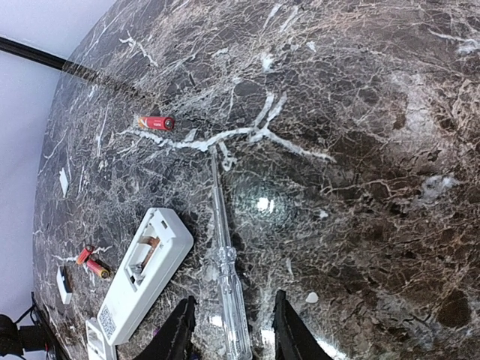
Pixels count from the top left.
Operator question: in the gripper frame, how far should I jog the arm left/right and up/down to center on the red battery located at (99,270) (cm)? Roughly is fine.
Left 14 cm; down 10 cm
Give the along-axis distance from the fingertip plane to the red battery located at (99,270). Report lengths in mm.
About 107 mm
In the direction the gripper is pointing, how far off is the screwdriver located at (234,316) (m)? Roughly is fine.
About 0.02 m
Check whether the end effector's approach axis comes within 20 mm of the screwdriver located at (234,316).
No
